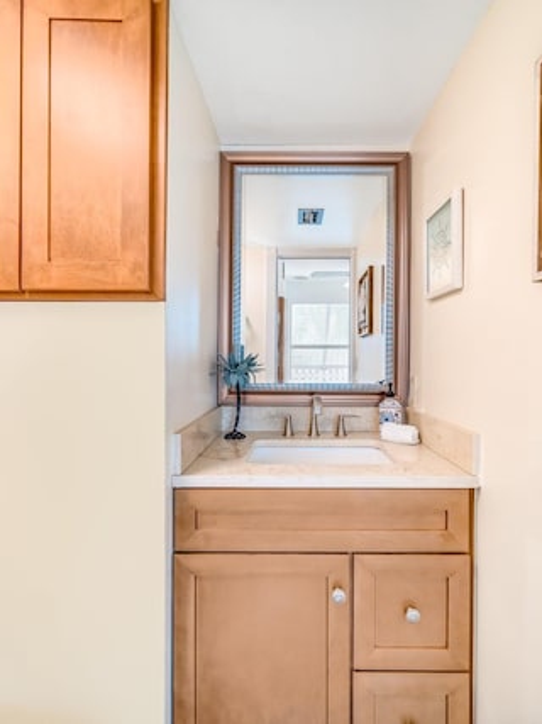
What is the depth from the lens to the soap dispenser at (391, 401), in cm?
185.1
